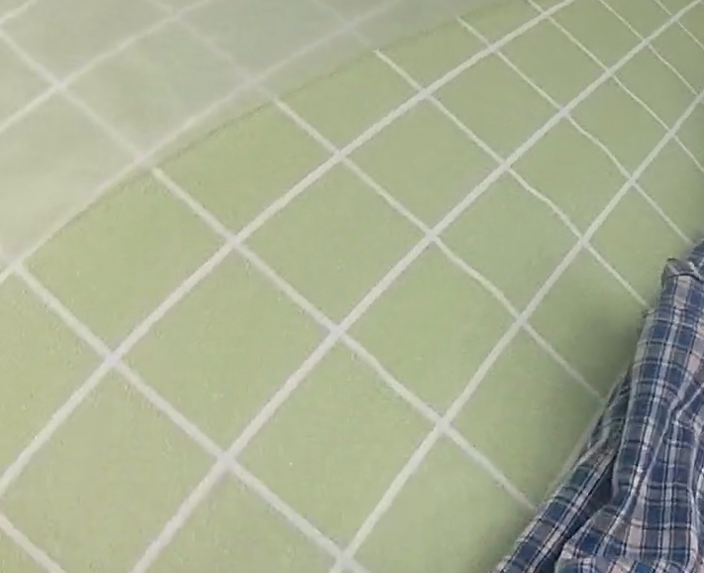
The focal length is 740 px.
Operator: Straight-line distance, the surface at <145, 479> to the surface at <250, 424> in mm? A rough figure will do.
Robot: 29 mm
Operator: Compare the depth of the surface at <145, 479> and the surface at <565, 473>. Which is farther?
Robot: the surface at <565, 473>
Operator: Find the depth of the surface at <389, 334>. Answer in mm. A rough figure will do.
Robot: 201 mm
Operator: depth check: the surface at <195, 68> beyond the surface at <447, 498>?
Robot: yes
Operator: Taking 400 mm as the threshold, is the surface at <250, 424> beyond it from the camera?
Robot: no
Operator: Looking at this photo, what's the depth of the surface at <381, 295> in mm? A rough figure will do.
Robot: 205 mm
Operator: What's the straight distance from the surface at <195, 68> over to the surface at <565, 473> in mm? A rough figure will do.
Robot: 162 mm
